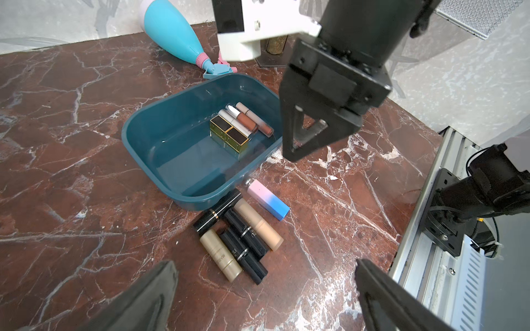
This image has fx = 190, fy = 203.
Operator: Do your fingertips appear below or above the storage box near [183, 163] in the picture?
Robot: Below.
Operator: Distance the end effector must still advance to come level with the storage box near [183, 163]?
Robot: 8.2 inches.
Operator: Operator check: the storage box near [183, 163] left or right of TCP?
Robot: Left.
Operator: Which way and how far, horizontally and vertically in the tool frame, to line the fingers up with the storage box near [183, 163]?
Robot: Left 5.2 inches / down 1.9 inches.
